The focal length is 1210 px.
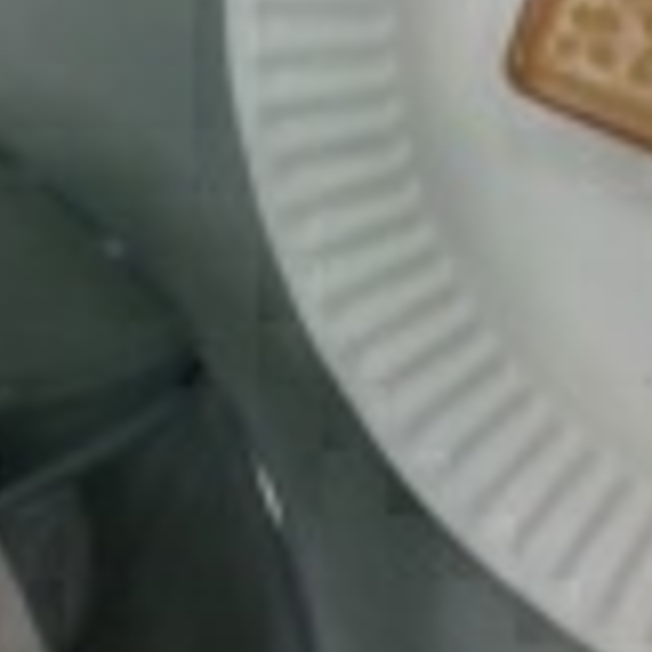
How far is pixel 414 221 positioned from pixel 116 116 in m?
0.083

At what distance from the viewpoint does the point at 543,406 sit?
0.703 ft

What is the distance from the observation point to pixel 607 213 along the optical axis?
0.672 ft

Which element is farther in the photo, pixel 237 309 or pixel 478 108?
pixel 237 309

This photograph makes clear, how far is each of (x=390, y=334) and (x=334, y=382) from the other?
34 millimetres

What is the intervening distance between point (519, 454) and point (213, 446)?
83mm

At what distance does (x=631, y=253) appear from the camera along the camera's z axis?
0.670ft

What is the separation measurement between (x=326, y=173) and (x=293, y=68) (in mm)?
19

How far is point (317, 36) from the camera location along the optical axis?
0.703ft

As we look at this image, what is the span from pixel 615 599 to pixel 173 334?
11.2 centimetres

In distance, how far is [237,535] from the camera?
27.2cm

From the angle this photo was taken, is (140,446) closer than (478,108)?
No

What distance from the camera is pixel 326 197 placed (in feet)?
0.725

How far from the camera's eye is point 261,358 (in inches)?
10.27

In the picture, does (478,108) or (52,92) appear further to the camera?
(52,92)

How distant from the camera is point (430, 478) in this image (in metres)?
0.220

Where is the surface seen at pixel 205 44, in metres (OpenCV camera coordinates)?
(-0.025, -0.058, 0.249)

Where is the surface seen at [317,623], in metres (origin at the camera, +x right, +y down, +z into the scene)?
(-0.002, 0.066, 0.269)

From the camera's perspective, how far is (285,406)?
0.854 ft

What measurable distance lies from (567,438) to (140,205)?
111 millimetres

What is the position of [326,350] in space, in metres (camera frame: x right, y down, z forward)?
(0.000, 0.004, 0.225)
